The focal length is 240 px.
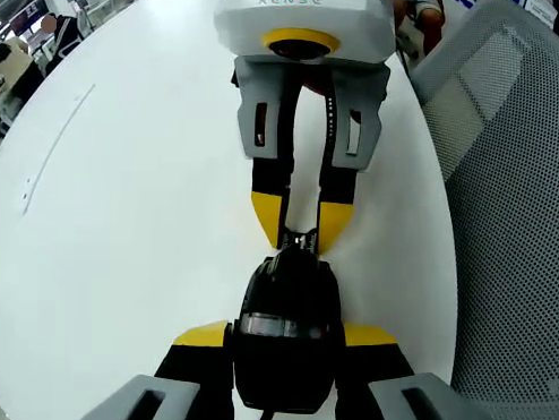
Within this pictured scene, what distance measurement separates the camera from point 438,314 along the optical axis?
0.497ft

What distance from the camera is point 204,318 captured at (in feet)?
0.55

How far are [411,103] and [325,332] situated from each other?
11.13 inches

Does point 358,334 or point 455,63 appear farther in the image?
point 455,63

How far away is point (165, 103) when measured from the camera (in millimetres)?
278

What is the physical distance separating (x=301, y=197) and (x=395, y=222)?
0.275 feet

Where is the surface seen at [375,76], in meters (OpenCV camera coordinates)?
(0.051, -0.073, 0.108)

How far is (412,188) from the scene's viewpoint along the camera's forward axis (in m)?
0.20

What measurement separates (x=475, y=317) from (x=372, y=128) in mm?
194

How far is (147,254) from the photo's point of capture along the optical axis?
19.4 cm

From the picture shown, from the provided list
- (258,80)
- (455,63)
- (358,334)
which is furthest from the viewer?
(455,63)

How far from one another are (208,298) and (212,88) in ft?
0.82

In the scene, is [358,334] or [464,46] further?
[464,46]

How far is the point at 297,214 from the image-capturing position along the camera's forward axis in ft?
0.65

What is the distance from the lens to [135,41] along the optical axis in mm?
430

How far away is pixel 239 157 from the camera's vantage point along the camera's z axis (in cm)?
22.6

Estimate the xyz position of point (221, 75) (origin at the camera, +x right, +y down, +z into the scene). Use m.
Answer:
(-0.084, -0.186, 0.291)

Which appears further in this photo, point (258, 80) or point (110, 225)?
point (110, 225)

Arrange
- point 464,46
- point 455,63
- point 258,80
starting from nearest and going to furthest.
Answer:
1. point 258,80
2. point 464,46
3. point 455,63

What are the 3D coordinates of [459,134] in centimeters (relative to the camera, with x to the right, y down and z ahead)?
(20.7, -8.9, 21.0)

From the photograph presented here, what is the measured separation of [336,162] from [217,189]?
118 mm

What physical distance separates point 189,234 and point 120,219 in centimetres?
9.0

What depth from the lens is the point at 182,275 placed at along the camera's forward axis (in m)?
0.18
